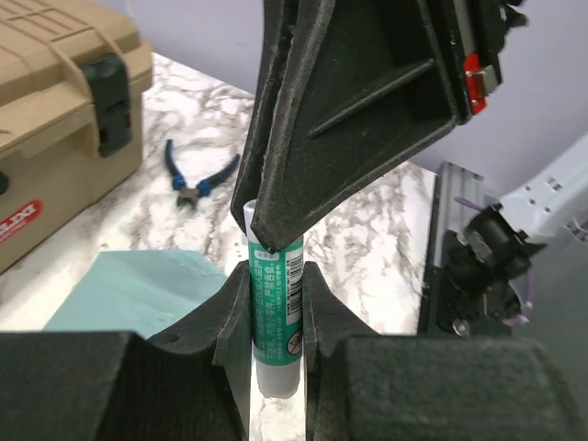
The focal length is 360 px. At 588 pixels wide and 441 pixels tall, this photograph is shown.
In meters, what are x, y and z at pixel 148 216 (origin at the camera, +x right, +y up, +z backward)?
(-0.206, 0.012, -0.498)

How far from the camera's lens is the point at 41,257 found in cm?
42.1

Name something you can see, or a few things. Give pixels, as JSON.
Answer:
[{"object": "green-labelled glue stick", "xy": [276, 303]}]

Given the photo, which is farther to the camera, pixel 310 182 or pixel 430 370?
pixel 310 182

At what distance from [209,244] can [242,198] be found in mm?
381

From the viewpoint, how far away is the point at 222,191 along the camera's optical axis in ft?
1.847

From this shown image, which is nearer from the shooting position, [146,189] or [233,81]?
[146,189]

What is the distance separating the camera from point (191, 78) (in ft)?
2.444

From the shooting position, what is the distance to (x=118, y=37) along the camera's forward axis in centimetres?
38.1

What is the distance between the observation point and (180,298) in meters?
0.433

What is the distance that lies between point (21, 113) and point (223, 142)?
35.1cm

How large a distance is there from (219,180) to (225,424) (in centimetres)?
52.2

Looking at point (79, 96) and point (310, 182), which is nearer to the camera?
point (310, 182)

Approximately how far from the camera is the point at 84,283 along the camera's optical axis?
1.362 ft

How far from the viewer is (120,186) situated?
0.519 meters

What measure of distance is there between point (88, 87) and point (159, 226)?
20.1 cm

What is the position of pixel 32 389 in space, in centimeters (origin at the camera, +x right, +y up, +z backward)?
(-2.2, -1.4, -3.0)

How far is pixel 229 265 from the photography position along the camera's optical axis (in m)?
0.481
